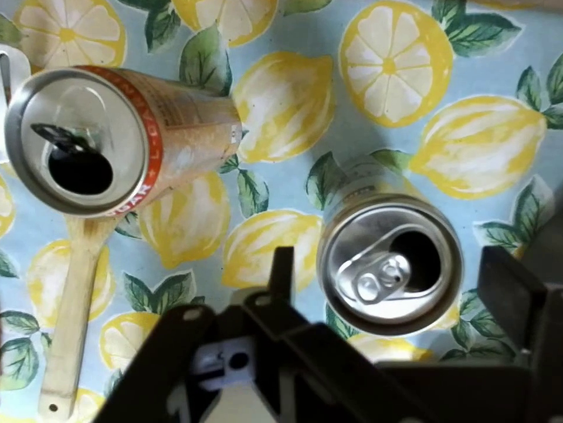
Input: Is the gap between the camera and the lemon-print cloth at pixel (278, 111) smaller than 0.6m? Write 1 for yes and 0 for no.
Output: 1
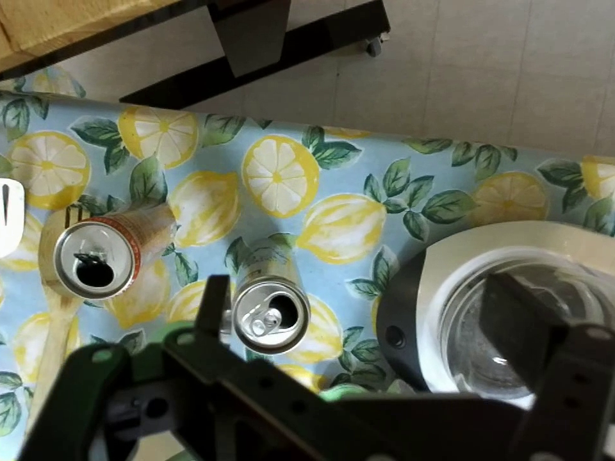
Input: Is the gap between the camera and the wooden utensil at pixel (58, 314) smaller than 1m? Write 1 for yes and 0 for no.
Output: 1
